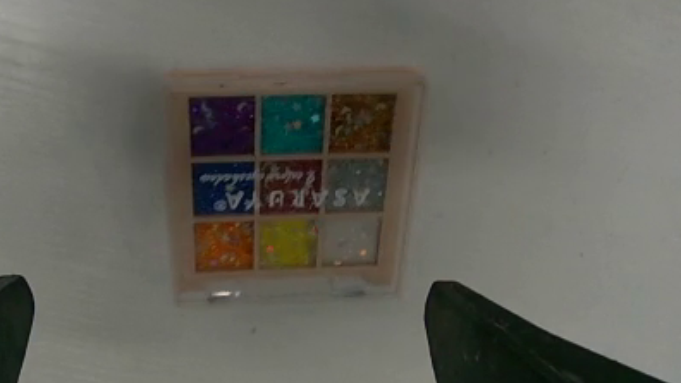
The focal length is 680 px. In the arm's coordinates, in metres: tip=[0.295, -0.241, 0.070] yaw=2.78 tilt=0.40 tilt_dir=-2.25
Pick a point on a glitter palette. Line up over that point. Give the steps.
Glitter palette: pixel (288, 162)
Spot straight below the gripper: (212, 191)
Gap right in the picture ≈ 0.021 m
Gap up in the picture ≈ 0.009 m
Picture right, in the arm's axes = (cos(yaw), sin(yaw)) = (cos(2.78), sin(2.78)) = (-0.935, 0.354)
Picture up, in the arm's axes = (-sin(yaw), cos(yaw)) = (-0.354, -0.935)
Move = gap right × picture right + gap up × picture up = 0.021 × (-0.935, 0.354) + 0.009 × (-0.354, -0.935) = (-0.023, -0.001) m
Target = tip + move = (0.295, -0.241) + (-0.023, -0.001) = (0.272, -0.242) m
Length of the move = √((-0.023)² + (-0.001)²) = 0.023 m
Lined up before the move (within 0.02 m)? 0.023 ≥ 0.02, so no
